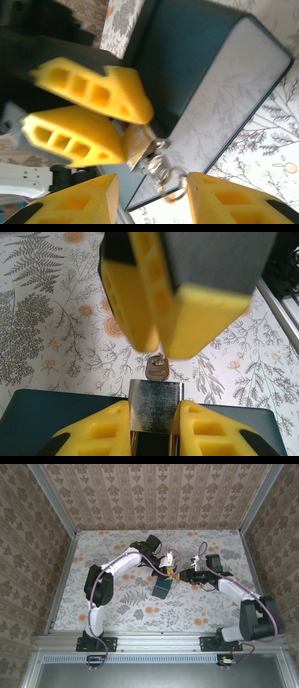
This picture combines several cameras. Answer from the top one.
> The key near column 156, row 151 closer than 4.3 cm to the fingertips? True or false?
true
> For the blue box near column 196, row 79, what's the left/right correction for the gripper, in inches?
right by 0.9 in
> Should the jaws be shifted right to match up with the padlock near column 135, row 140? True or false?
false
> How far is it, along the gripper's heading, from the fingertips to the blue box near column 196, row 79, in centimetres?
about 2.4 cm
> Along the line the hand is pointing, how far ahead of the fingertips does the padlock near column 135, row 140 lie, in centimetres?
about 2.3 cm
